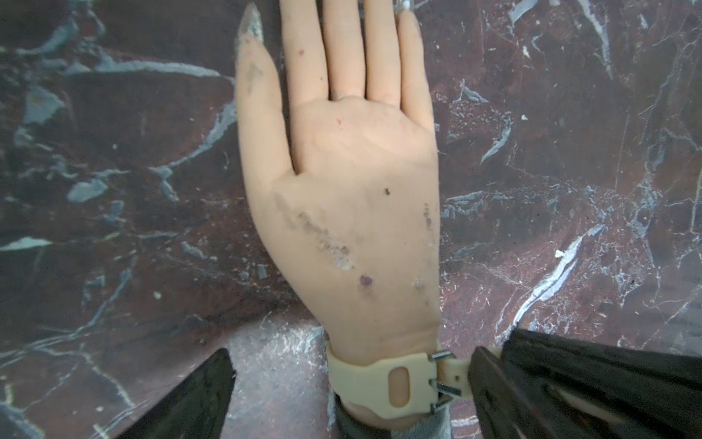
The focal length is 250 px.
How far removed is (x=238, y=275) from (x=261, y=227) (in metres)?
0.046

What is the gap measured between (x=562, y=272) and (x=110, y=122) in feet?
0.952

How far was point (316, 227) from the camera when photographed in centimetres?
8.3

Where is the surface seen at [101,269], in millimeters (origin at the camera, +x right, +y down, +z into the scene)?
(-103, 20, 102)

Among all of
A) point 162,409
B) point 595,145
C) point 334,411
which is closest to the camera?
point 162,409

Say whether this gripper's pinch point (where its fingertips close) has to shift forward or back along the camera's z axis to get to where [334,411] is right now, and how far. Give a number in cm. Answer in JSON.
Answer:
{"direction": "forward", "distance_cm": 4.3}

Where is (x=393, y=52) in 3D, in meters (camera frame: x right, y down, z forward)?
(0.020, -0.070, 0.110)

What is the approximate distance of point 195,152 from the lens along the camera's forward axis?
11.0cm

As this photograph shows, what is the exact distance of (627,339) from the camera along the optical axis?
0.744 feet

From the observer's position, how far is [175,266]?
110mm

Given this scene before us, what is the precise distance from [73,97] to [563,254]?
0.300m

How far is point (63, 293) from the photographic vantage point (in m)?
0.098

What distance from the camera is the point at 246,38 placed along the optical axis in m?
0.086

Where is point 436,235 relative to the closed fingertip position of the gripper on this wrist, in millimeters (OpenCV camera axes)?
(38, -44, 12)

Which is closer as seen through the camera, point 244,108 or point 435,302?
point 244,108

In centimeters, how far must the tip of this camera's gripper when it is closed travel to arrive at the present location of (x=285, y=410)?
6.6

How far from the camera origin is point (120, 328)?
0.105 meters

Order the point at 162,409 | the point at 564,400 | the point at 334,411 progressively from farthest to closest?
the point at 334,411 → the point at 564,400 → the point at 162,409

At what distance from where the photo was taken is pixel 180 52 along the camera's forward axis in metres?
0.105

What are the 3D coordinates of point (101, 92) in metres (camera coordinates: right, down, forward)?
(-0.099, -0.048, 0.098)

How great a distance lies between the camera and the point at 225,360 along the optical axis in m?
0.089

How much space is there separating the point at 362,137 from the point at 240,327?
0.102 m

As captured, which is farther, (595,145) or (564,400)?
(595,145)

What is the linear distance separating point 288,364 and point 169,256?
0.076 meters

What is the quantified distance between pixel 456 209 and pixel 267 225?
0.121 metres

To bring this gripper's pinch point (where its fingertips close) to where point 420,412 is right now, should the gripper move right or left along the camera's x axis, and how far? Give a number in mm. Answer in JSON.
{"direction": "right", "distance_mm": 27}

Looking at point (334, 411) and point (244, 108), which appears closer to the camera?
point (244, 108)
